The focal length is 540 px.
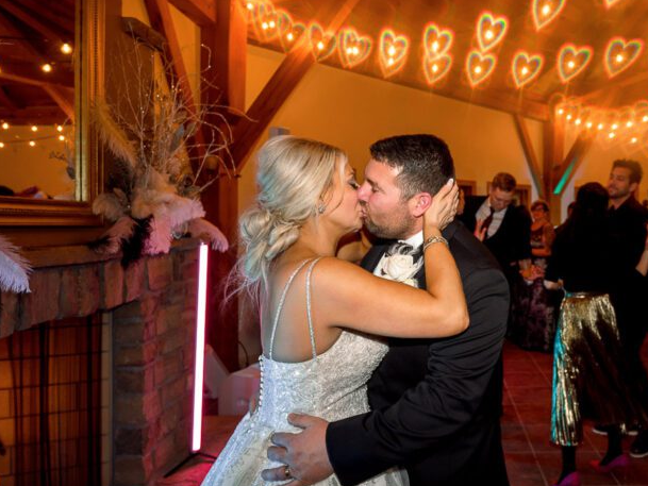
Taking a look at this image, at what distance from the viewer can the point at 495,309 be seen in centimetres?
129

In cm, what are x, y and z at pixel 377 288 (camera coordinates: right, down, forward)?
(13, 11, 127)

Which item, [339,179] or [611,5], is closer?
[339,179]

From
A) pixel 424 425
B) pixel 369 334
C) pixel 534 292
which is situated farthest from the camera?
pixel 534 292

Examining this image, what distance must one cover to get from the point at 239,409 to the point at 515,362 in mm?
3001

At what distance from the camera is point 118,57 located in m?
3.14

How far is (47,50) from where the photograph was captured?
2.66 metres

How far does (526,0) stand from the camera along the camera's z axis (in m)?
7.36

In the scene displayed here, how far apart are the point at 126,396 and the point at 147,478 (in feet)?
1.59

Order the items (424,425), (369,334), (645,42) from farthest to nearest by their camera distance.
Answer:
(645,42) → (369,334) → (424,425)

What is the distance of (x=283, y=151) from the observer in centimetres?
159

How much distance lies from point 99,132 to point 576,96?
10102 mm

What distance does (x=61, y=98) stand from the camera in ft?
8.94

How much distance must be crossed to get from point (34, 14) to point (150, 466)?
235 centimetres

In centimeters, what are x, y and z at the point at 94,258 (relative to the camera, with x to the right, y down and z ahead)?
(-104, 8, 270)

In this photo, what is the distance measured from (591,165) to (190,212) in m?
10.1

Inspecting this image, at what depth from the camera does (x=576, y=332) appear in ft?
10.3

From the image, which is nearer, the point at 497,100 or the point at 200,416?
the point at 200,416

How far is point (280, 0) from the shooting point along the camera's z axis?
5458 millimetres

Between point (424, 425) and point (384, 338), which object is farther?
point (384, 338)

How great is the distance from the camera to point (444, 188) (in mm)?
1431

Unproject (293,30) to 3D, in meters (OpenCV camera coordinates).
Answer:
(-0.31, -2.38, 6.22)

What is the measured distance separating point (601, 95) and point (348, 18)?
632 centimetres
